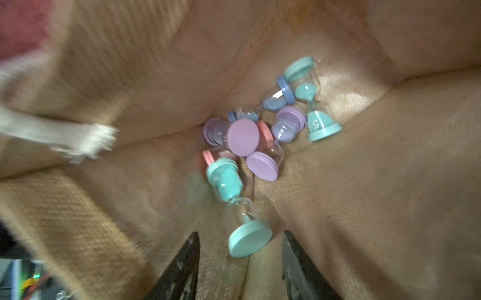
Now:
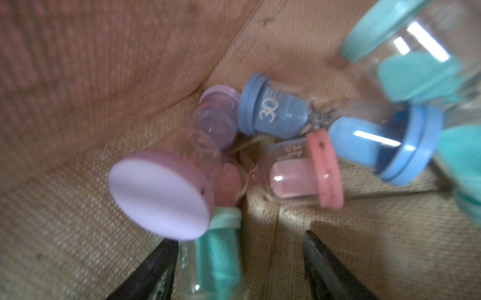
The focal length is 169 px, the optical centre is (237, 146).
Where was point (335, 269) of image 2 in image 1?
on the gripper
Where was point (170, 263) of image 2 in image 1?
on the gripper
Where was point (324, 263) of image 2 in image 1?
on the gripper
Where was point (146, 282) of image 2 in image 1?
on the gripper
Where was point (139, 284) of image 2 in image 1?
on the gripper
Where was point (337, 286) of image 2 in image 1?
on the gripper
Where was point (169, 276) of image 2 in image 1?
on the gripper
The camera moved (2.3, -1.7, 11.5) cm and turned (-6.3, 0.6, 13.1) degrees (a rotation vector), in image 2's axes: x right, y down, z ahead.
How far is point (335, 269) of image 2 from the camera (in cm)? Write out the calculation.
Match in image 1: it moves with the camera, so can't triangulate
Depth by eye: about 6.8 cm
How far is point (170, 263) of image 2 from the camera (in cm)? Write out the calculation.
Match in image 1: it moves with the camera, so can't triangulate
Depth by eye: about 8.4 cm
